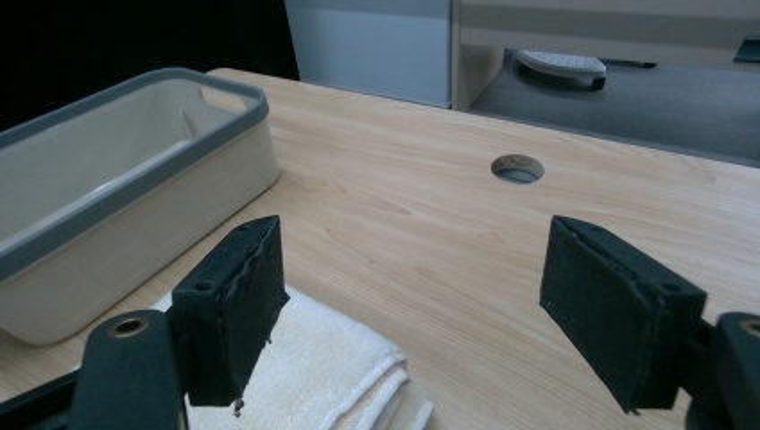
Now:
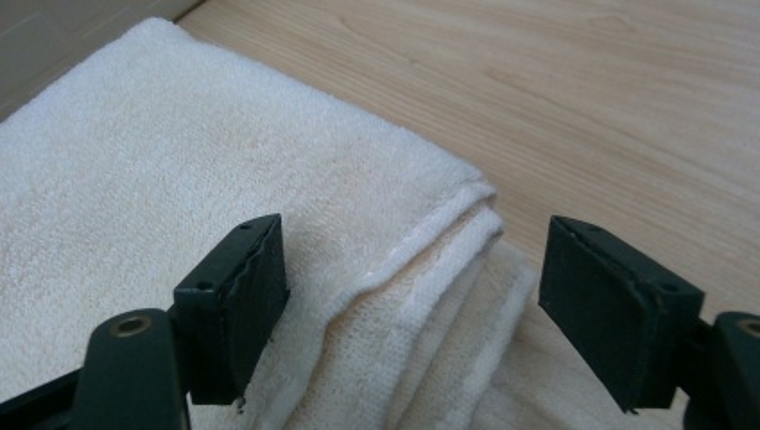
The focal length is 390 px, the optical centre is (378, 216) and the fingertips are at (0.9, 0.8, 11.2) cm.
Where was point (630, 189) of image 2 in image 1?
[497, 347]
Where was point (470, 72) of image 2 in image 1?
[406, 269]
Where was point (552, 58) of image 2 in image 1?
[456, 260]
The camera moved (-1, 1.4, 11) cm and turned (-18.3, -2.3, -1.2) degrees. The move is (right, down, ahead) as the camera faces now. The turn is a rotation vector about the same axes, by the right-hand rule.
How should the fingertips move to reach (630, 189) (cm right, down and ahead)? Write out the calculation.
Same point in image 1: (497, 347)
Lens distortion: small
Corrected for the turn = (497, 347) rotated by (18.3, 2.3, 1.2) degrees = (506, 221)
Shift in x = 506 − 630 = -124 px
Pixels from centre = 506 − 378 = 128 px
Depth = (focal length × move right − pixels from centre × move ahead) / shift = (390 × (-1) − 128 × 11) / (-124) = (-390 − 1408) / (-124) = -1798 / (-124) = 14.5 cm
Right of the camera = (x − centre x) × depth / focal length = (630 − 378) × 14.5 / 390 = 9.4 cm
Down from the camera = (y − centre y) × depth / focal length = (189 − 216) × 14.5 / 390 = -1.0 cm
From the fingertips = (right, down, depth) − fingertips = (9.4, -1.0, 14.5) − (0.9, 0.8, 11.2) = (8.5, -1.8, 3.3) cm
Would the fingertips close on that exact spot? no
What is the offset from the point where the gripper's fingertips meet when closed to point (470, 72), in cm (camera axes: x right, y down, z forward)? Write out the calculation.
Same point in image 1: (406, 269)
Lens distortion: small
Corrected for the turn = (406, 269) rotated by (18.3, 2.3, 1.2) degrees = (422, 144)
Shift in y = 144 − 72 = 72 px
Pixels from centre = 144 − 216 = -72 px
Depth = (focal length × move down − pixels from centre × move ahead) / shift = (390 × 1.4 − (-72) × 11) / 72 = (546 − (-792)) / 72 = 1338 / 72 = 18.6 cm
Right of the camera = (x − centre x) × depth / focal length = (470 − 378) × 18.6 / 390 = 4.4 cm
Down from the camera = (y − centre y) × depth / focal length = (72 − 216) × 18.6 / 390 = -6.9 cm
From the fingertips = (right, down, depth) − fingertips = (4.4, -6.9, 18.6) − (0.9, 0.8, 11.2) = (3.5, -7.7, 7.4) cm
Would the fingertips close on that exact spot? no
